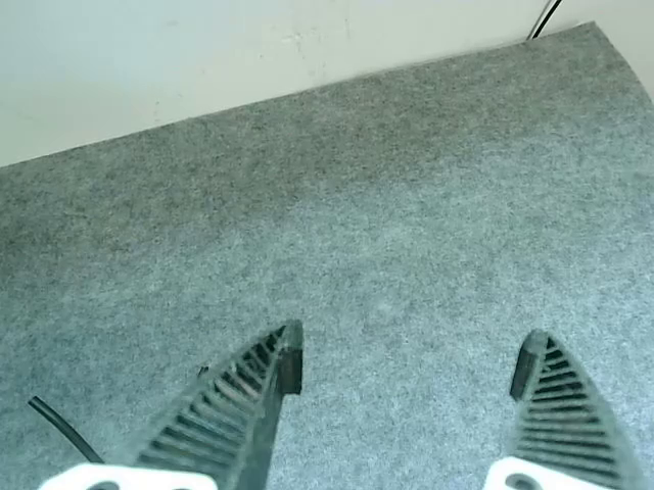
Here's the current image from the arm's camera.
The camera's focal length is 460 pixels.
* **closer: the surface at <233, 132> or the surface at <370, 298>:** the surface at <370, 298>
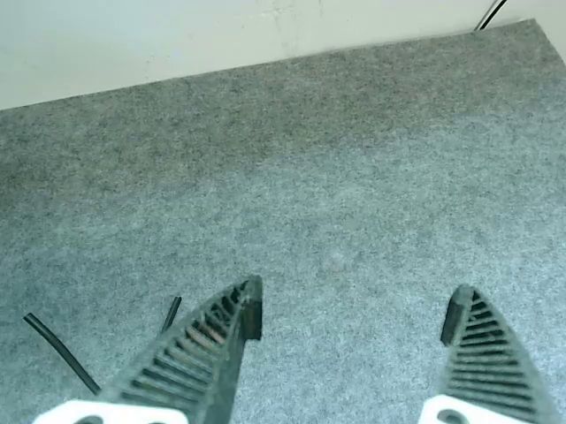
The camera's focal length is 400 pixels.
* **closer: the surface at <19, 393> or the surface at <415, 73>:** the surface at <19, 393>
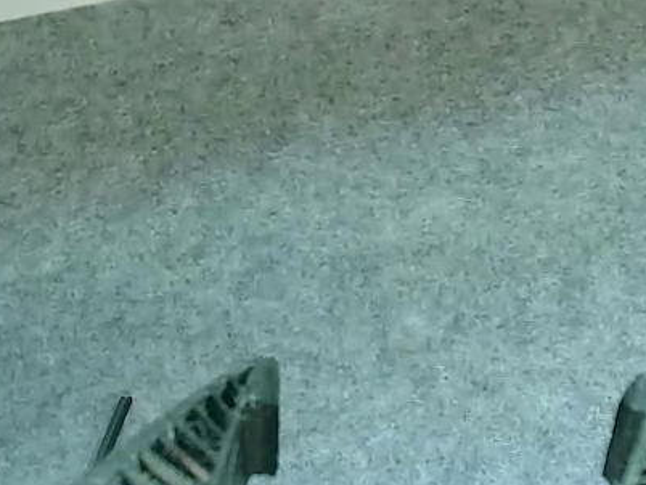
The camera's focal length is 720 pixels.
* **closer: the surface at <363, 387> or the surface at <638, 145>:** the surface at <363, 387>
